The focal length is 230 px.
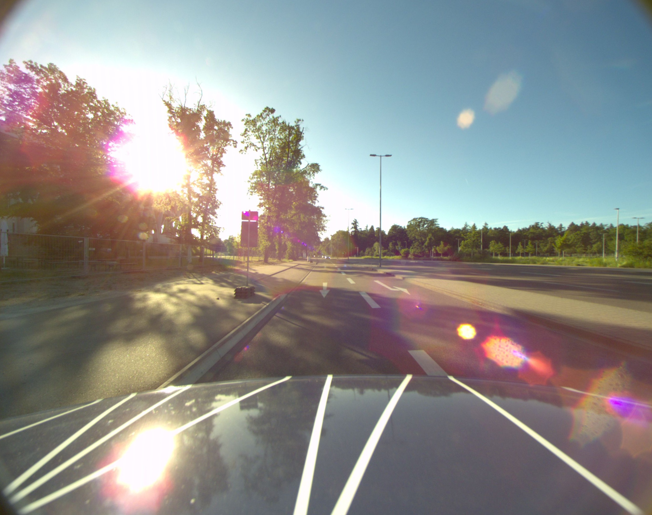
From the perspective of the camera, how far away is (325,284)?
1347 centimetres

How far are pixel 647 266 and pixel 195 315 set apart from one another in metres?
31.4

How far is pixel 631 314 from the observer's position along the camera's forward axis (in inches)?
223

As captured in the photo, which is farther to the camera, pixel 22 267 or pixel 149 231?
pixel 149 231

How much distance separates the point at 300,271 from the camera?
22.8m

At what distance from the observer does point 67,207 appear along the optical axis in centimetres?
2274

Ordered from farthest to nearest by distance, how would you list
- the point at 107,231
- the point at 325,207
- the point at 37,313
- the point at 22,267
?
the point at 325,207, the point at 107,231, the point at 22,267, the point at 37,313

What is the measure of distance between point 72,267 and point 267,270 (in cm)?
1445

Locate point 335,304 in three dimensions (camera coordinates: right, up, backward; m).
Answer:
(0.34, -1.60, -7.93)

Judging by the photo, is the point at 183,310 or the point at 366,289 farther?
the point at 366,289

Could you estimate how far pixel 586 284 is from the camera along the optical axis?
10905 millimetres

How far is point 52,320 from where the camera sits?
5.44 metres

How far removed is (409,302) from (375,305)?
1253 mm

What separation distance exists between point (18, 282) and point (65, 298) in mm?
6079

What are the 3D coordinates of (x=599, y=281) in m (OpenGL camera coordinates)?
(13.95, -1.22, -11.68)

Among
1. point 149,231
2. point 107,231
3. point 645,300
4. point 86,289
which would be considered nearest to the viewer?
point 645,300

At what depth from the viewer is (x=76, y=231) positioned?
84.5 ft

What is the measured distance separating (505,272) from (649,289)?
8.81 meters

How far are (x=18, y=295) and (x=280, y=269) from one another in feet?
54.7

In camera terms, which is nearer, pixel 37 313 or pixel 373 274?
pixel 37 313

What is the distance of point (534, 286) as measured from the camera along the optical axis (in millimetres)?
10572

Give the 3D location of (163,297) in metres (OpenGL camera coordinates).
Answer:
(-5.77, -1.41, -8.47)

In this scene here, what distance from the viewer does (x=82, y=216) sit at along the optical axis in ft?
73.0
